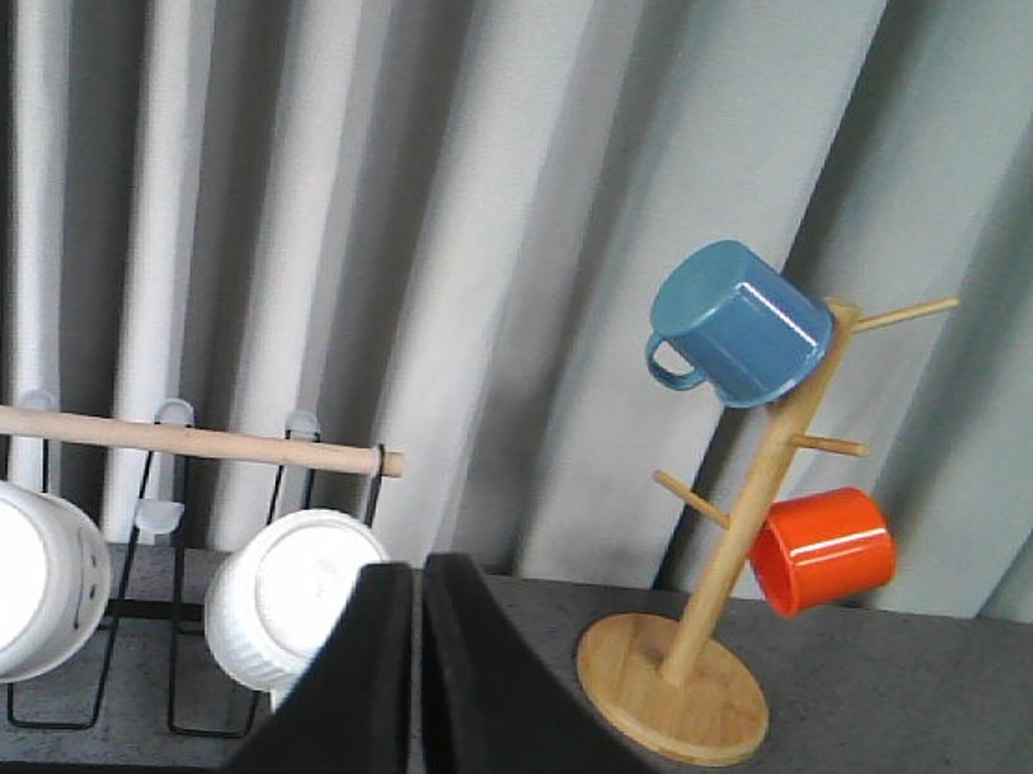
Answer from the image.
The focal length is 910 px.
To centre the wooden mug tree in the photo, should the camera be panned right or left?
right
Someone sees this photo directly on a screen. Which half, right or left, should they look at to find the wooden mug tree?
right
